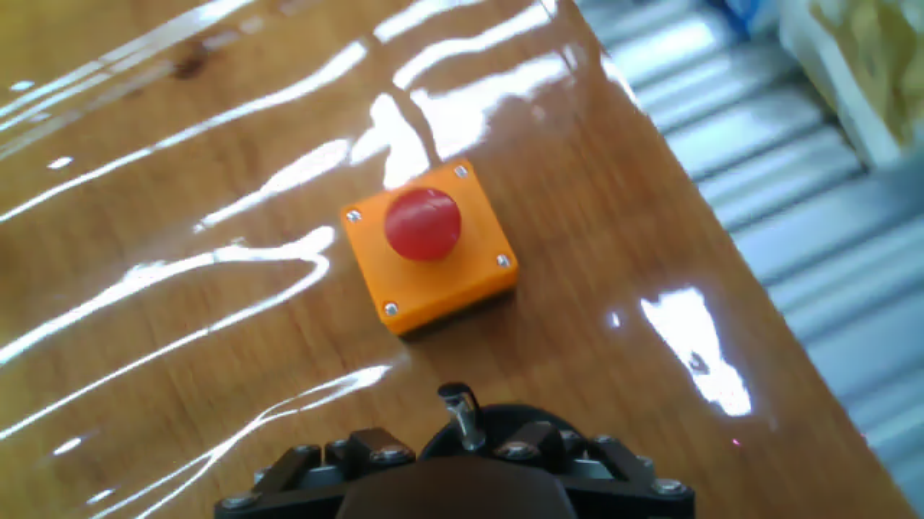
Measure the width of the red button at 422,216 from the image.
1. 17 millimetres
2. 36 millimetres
2
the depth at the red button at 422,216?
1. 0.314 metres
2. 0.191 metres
1
